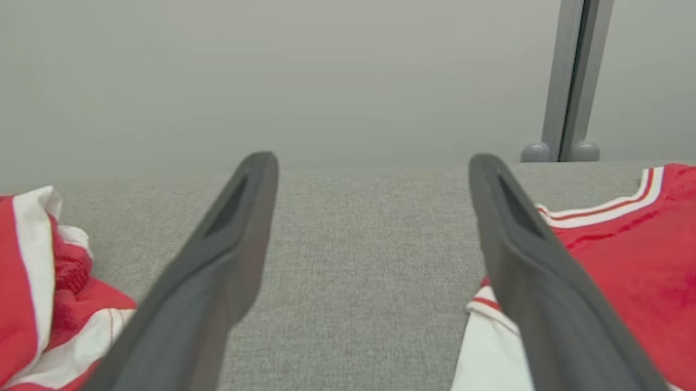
the point at x=330, y=283 camera distance:
29 cm
the point at x=487, y=320 distance from viewpoint:
25 cm
the point at x=658, y=348 camera depth:
22 cm
the point at x=487, y=320 to the point at x=410, y=80 dist:
45 cm
